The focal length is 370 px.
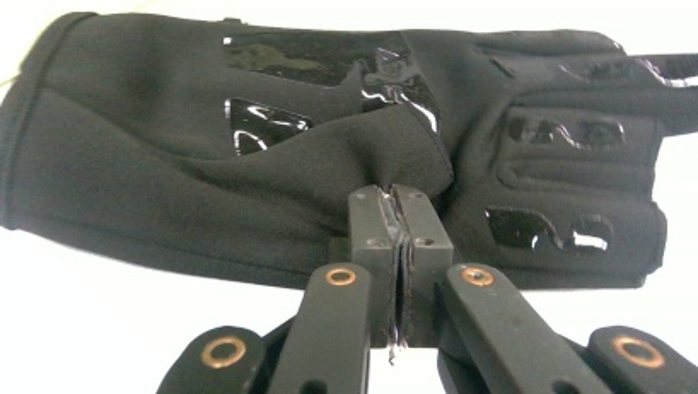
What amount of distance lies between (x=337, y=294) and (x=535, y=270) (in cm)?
6.3

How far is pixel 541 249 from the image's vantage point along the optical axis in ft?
0.332

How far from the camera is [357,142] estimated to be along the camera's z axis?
0.369 feet

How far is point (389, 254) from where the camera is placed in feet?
0.258

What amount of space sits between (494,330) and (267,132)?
0.287 feet

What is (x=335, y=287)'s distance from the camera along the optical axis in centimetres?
7.0

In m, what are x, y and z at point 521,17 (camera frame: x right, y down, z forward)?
(0.080, -0.083, 0.169)

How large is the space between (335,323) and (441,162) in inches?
2.84

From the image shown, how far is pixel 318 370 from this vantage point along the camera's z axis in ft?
0.168

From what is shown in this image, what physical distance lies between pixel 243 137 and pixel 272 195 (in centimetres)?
2.4

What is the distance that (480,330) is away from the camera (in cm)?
5.9

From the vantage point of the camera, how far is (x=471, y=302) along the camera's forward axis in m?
0.065

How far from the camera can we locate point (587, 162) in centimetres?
11.1

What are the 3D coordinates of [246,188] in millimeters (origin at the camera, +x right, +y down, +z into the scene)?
(-29, -2, 105)

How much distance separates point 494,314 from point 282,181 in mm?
66

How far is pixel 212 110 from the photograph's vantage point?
0.122 metres

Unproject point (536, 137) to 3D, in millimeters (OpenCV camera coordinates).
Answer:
(58, -19, 114)

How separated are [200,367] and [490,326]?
0.045 m
